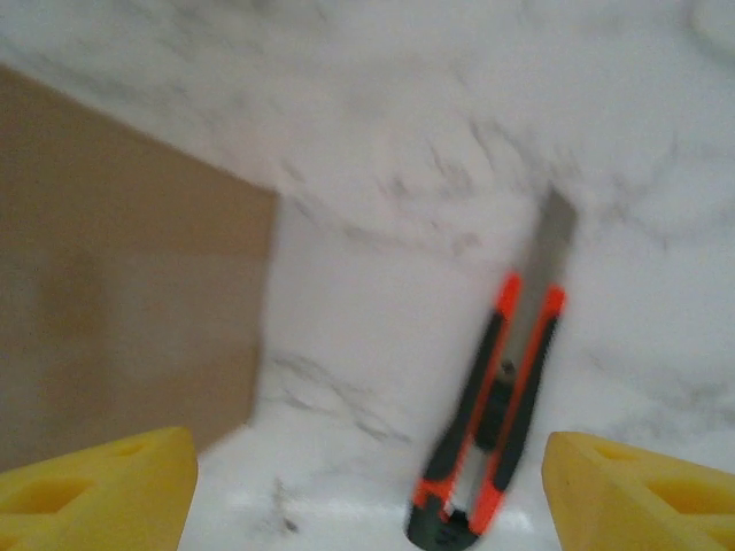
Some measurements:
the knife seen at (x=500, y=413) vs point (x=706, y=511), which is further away Out of the knife seen at (x=500, y=413) and point (x=706, y=511), the one further from the camera is the knife seen at (x=500, y=413).
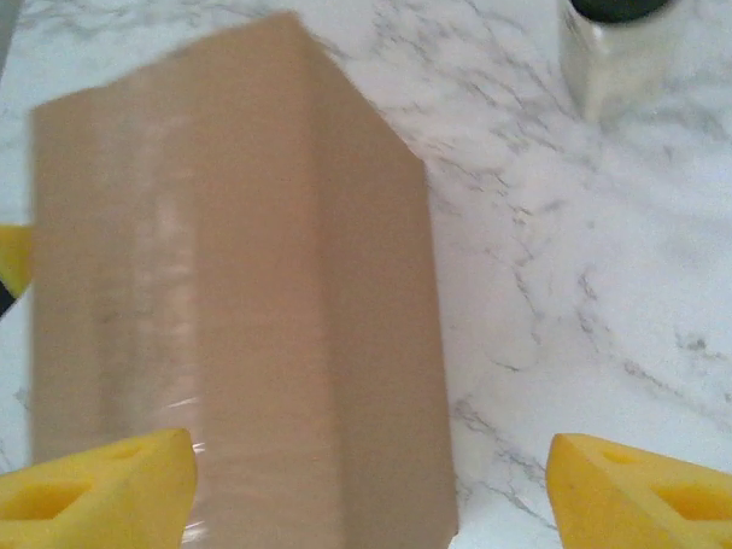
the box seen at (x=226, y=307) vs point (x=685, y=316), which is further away Out of the box seen at (x=226, y=307) and point (x=685, y=316), the one further from the camera is point (x=685, y=316).
